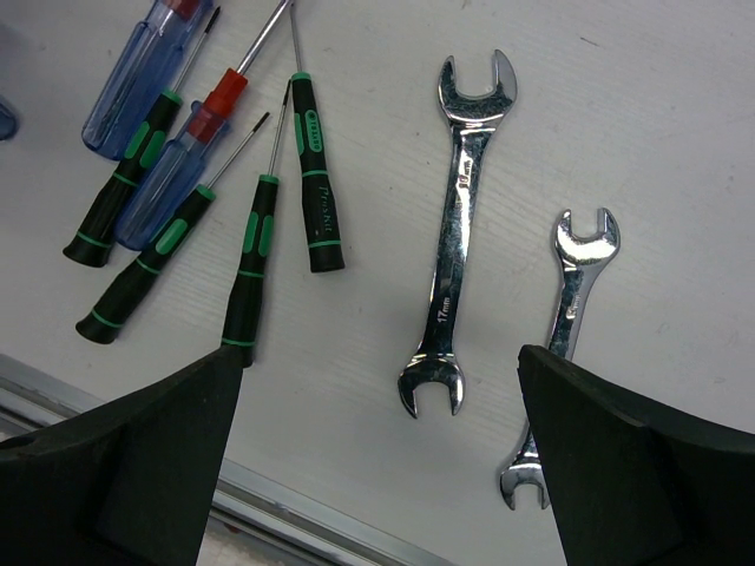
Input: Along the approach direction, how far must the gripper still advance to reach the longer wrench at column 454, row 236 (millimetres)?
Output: Approx. 90 mm.
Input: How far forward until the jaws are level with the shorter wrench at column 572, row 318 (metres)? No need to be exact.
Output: Approx. 0.06 m.
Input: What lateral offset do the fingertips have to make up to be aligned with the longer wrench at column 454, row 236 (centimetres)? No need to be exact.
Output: Right by 4 cm.
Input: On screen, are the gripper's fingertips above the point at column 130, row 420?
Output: Yes.
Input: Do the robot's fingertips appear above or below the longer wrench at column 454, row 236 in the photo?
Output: Below.
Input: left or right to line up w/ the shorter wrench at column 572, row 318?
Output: Right.
